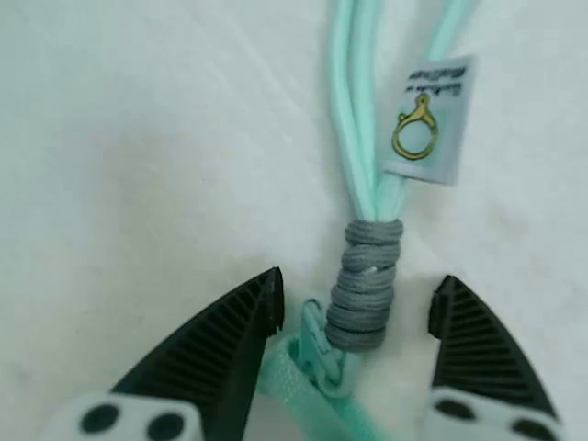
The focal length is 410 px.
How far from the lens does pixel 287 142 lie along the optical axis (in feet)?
0.449

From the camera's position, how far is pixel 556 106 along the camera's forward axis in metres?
0.116

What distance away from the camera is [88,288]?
161mm

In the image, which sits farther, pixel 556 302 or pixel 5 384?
pixel 5 384

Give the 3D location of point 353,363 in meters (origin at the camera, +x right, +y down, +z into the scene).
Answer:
(0.016, 0.044, 0.129)

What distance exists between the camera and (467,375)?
0.086m

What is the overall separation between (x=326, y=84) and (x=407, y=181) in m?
0.040

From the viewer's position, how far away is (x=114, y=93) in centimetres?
14.9

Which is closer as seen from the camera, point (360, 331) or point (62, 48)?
point (360, 331)

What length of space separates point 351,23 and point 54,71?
0.362 feet

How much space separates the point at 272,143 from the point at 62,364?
12.3 cm

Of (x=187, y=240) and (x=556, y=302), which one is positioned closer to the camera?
(x=556, y=302)

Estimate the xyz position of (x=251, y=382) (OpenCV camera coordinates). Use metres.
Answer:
(-0.013, 0.042, 0.108)

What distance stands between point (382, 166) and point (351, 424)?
0.084 meters

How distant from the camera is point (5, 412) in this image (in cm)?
17.4

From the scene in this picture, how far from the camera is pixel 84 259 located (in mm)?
160

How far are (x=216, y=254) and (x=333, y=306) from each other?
0.046 meters

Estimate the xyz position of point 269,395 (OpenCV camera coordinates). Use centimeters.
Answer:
(-1.2, 6.1, 14.4)

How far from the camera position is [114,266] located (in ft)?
0.516

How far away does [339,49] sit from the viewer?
0.415 ft
